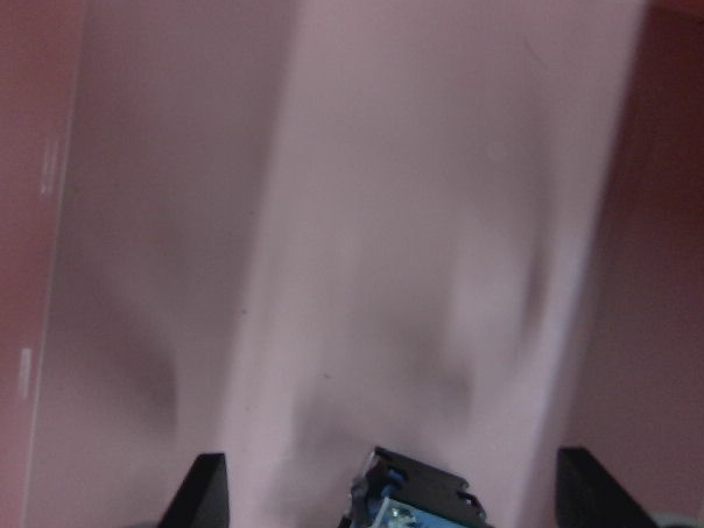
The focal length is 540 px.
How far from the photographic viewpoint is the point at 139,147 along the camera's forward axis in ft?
0.499

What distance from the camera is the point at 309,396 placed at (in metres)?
0.164

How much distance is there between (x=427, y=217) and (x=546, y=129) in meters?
0.042

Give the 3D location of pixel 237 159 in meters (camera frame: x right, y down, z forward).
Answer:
(-0.033, -0.030, 0.154)

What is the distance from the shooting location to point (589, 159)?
15.8 centimetres

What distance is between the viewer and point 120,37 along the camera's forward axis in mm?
148

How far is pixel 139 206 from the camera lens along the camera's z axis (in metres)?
0.154

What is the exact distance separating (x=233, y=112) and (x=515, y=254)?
0.091 metres

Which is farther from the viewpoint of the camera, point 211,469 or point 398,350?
point 398,350

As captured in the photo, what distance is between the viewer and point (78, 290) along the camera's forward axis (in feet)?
0.512

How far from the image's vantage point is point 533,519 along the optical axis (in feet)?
0.561

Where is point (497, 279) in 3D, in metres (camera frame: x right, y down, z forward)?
(0.043, 0.005, 0.162)

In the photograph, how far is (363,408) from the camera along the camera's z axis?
0.540 ft

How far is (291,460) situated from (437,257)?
7.7 centimetres

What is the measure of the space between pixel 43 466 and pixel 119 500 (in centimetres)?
2.5

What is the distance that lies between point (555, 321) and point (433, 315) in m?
0.037

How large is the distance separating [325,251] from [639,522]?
100mm

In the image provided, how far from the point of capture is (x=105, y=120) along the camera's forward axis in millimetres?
151

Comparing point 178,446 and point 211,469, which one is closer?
point 211,469

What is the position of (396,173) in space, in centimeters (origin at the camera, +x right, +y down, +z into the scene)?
(1.3, -2.6, 15.7)
